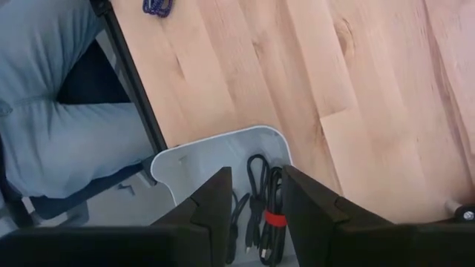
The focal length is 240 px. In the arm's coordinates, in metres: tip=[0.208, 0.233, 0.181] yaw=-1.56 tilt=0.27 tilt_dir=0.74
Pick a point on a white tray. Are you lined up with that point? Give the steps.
White tray: at (222, 151)
Going straight down, the gripper lands at: (272, 125)
Offset right in the image ~ -0.062 m
Offset up in the image ~ -0.035 m
Image right, in the arm's axes = (cos(yaw), sin(yaw)) = (cos(-1.56), sin(-1.56)) = (0.011, -1.000)
Image up, in the arm's axes = (-sin(yaw), cos(yaw)) = (1.000, 0.011)
Move = offset right * image right + offset up * image up = -0.062 * (0.011, -1.000) + (-0.035) * (1.000, 0.011) = (-0.036, 0.062) m
Goal = tip + move = (0.208, 0.233) + (-0.036, 0.062) = (0.172, 0.295) m
Length of the move = sqrt((-0.036)**2 + 0.062**2) = 0.072 m
Lined up (within 0.02 m)? 0.072 >= 0.02, so no
